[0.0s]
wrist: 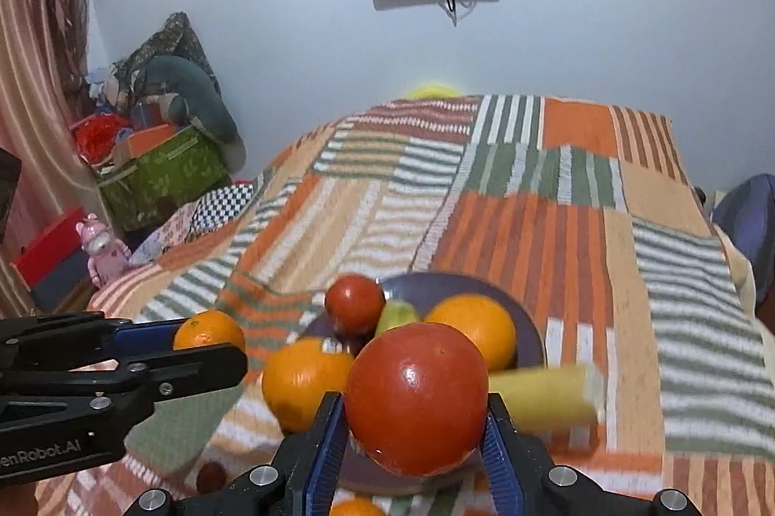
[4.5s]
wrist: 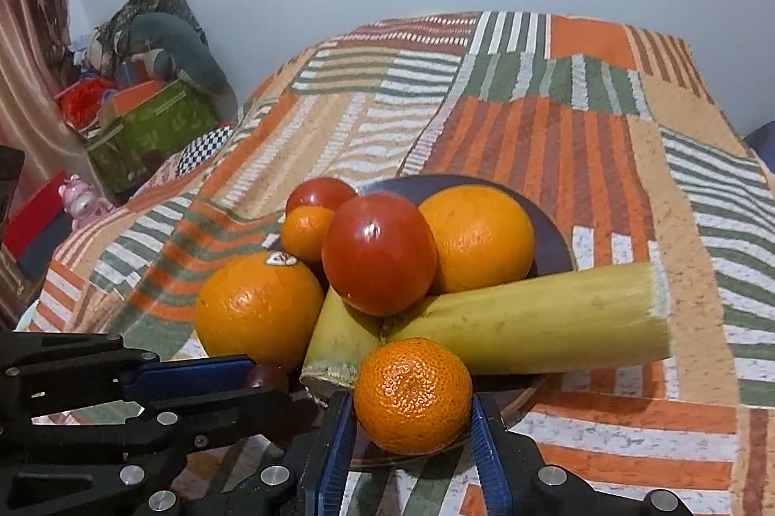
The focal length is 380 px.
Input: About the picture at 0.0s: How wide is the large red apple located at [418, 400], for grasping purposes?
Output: To grasp the large red apple located at [418, 400], the gripper must open about 4.3 cm.
